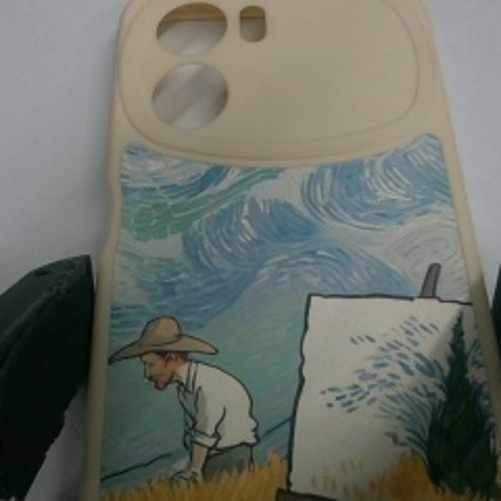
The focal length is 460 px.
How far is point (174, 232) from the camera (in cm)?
8.9
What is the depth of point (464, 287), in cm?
8.4
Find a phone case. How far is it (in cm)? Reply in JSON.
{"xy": [297, 380], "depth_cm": 8.5}
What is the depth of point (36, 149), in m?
0.120
